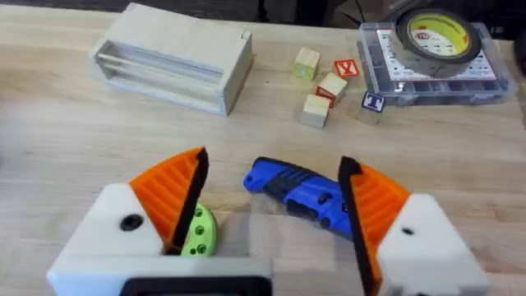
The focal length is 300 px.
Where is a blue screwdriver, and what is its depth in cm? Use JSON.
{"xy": [300, 191], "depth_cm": 32.1}
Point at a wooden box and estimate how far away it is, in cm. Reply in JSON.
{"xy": [177, 59], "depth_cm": 38.5}
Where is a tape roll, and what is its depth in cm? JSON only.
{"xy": [431, 49], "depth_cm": 42.6}
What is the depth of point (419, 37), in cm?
43.4
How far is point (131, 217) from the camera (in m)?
0.126
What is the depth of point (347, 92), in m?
0.433
